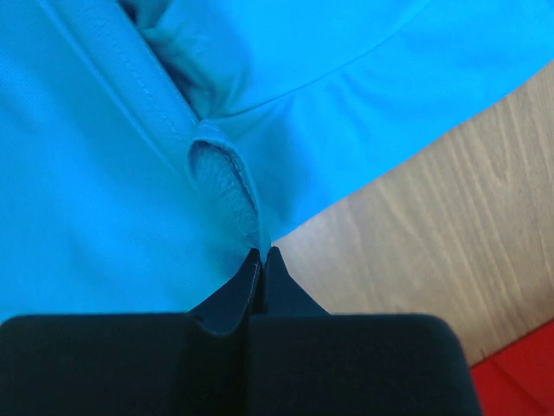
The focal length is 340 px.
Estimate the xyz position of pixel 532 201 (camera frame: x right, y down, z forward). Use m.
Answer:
(0.182, -0.006, 0.241)

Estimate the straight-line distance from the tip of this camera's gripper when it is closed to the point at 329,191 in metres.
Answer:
0.08

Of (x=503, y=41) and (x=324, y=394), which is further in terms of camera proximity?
(x=503, y=41)

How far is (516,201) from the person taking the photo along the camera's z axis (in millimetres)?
239

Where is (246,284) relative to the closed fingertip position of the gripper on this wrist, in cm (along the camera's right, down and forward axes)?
(-0.4, 0.2, -4.9)

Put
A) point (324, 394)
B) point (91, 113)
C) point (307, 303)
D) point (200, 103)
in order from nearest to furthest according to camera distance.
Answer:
point (324, 394) < point (307, 303) < point (91, 113) < point (200, 103)

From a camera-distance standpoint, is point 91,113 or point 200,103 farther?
point 200,103

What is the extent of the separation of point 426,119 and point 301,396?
0.21 metres

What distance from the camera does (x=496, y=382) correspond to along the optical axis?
24.9 cm

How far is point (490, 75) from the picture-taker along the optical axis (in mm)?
201

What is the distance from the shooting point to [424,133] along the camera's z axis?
0.684 ft

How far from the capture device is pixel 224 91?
18.3 centimetres

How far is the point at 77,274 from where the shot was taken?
0.19m

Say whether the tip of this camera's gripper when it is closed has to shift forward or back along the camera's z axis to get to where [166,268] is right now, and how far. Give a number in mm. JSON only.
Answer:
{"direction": "forward", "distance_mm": 44}

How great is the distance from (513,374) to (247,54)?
28.5cm

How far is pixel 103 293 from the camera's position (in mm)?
197

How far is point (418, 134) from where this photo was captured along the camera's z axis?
20.8cm

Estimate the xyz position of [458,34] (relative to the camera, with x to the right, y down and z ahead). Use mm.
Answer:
(102, -100, 191)

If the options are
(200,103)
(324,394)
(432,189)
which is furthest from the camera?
(432,189)

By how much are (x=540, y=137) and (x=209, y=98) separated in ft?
0.72

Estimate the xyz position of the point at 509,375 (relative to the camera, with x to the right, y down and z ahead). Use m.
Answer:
(0.170, 0.122, 0.247)

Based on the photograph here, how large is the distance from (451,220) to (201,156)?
182 mm

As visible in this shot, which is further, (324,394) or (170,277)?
(170,277)

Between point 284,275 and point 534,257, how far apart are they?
241mm

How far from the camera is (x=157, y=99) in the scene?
137 millimetres

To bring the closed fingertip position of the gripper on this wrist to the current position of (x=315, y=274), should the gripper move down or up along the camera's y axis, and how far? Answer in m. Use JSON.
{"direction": "down", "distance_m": 0.024}

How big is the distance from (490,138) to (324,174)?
11.6 centimetres
